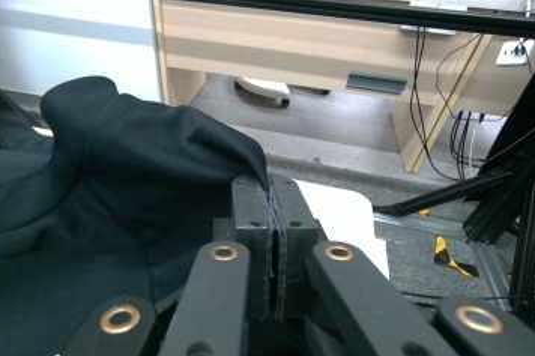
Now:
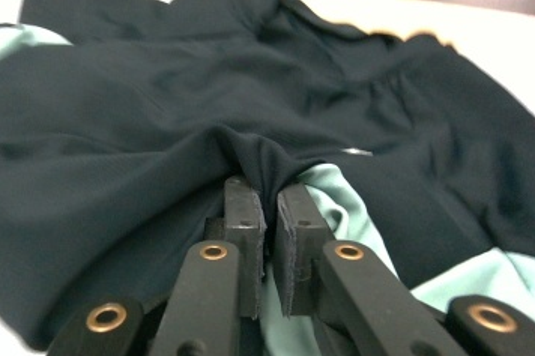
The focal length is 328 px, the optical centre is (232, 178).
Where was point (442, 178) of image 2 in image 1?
hidden
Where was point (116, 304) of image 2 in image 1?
on the gripper
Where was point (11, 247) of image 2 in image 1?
out of view
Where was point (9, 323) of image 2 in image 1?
out of view
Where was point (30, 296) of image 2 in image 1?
out of view
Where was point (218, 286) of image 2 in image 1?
on the gripper
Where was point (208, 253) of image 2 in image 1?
on the gripper
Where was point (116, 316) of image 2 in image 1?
on the gripper
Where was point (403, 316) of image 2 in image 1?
on the gripper
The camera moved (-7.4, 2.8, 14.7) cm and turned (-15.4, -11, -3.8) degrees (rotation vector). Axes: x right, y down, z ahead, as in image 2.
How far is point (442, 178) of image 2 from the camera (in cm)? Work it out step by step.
Same point in image 1: hidden, so can't triangulate
Depth by eye ≈ 17.4 cm
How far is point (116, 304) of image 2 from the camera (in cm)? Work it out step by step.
Same point in image 1: it moves with the camera, so can't triangulate
Depth by eye ≈ 5.8 cm
